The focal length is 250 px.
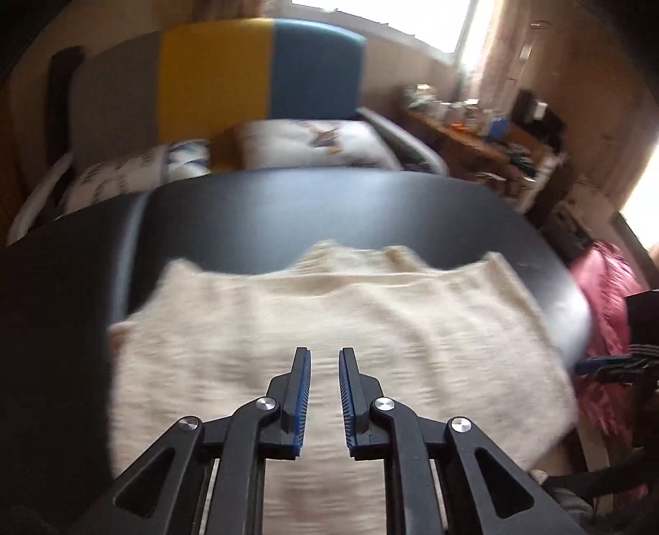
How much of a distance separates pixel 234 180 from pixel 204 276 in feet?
0.646

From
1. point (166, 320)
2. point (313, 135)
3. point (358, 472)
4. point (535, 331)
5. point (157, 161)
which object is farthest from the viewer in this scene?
point (313, 135)

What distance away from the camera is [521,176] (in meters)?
1.174

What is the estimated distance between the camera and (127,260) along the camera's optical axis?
23.6cm

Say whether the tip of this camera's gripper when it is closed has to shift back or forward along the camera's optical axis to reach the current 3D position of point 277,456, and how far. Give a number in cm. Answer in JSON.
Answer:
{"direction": "back", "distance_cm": 6.5}

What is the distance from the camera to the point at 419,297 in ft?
0.866

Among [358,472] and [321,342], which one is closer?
[358,472]

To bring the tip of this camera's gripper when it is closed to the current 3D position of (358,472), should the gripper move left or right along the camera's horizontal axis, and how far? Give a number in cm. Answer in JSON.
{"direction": "right", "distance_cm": 2.6}

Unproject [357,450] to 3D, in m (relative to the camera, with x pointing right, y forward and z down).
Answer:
(0.010, 0.066, 0.051)

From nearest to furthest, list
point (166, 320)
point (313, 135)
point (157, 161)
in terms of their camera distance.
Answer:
point (166, 320), point (157, 161), point (313, 135)

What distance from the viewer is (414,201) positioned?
41.9 cm

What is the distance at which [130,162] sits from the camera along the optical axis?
1.630ft

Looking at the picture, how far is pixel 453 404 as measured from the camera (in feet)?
0.640

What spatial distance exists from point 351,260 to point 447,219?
0.792ft

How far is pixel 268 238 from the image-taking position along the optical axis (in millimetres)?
294

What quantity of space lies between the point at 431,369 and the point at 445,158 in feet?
3.832

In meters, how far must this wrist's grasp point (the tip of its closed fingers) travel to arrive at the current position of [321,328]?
0.094

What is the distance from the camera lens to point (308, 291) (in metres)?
0.251

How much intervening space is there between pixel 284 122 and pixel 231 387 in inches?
30.87

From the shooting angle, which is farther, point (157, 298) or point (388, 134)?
point (388, 134)

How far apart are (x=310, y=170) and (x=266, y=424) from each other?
427 mm

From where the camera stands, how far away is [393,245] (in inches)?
12.91

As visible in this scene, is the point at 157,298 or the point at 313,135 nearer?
the point at 157,298

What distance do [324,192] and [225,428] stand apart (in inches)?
14.34

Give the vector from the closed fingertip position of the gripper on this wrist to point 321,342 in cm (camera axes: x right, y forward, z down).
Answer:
(-0.3, 8.5, 1.4)

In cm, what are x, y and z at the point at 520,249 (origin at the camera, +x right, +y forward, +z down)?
(41.7, 41.8, -8.0)

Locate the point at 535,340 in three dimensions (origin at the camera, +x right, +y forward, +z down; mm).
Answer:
(287, 251, 73)
